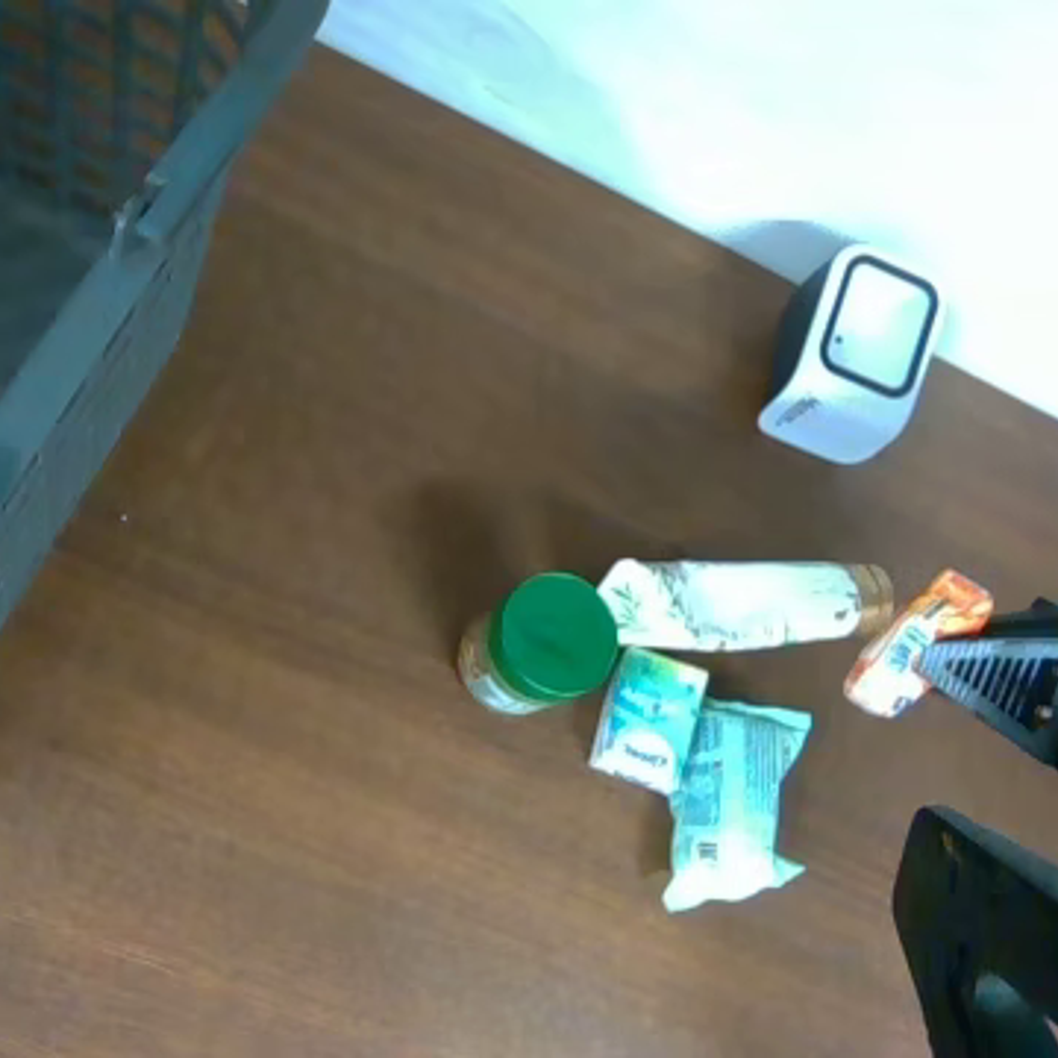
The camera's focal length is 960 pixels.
Q: The jar at <539, 648> or the white barcode scanner: which one is farther away from the camera?
A: white barcode scanner
Q: Compute the real length of the teal packet at <650, 706>. Measure in cm. Just the number.
A: 7.4
Q: Figure out the length of the white barcode scanner. Measure in cm. Just the number.
A: 14.0
Q: Work out how long the jar at <539, 648> is. Measure in cm. Just the number.
A: 9.0
Q: Estimate the teal packet at <650, 706>'s real width, not how big it looks in the image. Measure in cm. Just the number.
A: 5.3
Q: Using depth, how far is the teal packet at <650, 706> from the white barcode scanner at <859, 327> in cm? Just the number.
A: 30.1
